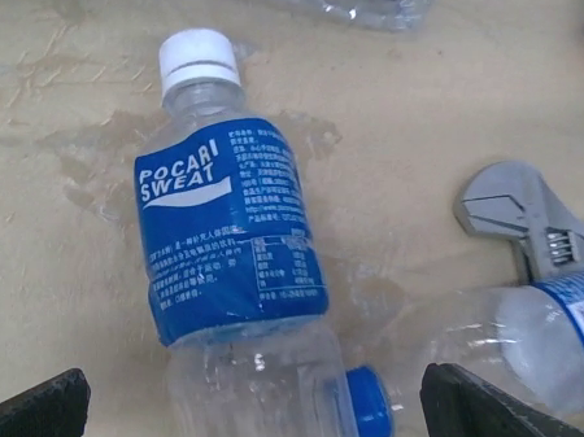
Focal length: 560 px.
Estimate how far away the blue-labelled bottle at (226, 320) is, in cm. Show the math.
Physical span ~ 5.9 cm
Endpoints: (160, 334), (328, 299)
Span in pixels = sqrt((328 - 160)**2 + (334 - 299)**2) = 172 px
Depth = focal length * physical span / span in pixels = 560 * 5.9 / 172 = 19.2 cm
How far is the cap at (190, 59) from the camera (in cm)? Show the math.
Physical span ~ 2.9 cm
Endpoints: (160, 64), (234, 54)
Span in pixels = sqrt((234 - 160)**2 + (64 - 54)**2) = 75 px
Depth = focal length * physical span / span in pixels = 560 * 2.9 / 75 = 21.7 cm
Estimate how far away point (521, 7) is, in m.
0.318
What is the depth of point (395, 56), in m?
0.288
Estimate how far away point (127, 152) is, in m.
0.239
